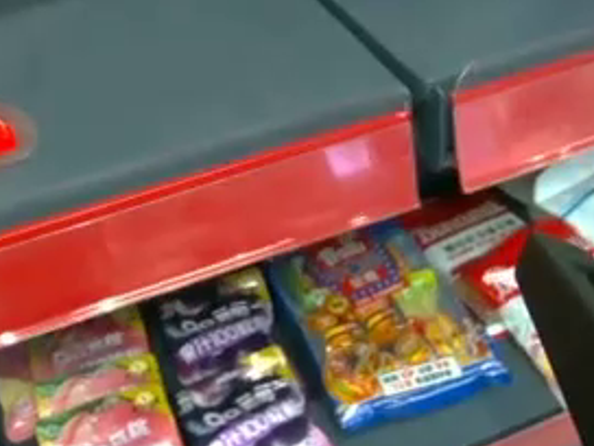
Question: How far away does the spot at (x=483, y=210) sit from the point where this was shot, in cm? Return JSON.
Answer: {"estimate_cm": 80}

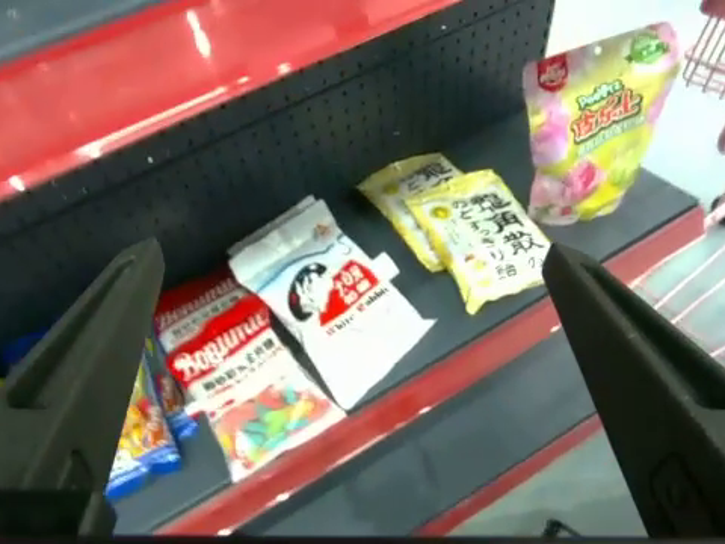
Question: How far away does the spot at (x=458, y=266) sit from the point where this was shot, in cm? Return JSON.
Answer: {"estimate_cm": 58}

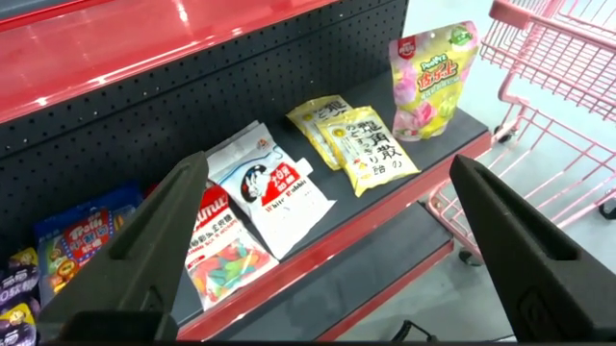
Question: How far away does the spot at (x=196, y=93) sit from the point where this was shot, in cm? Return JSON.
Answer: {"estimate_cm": 55}

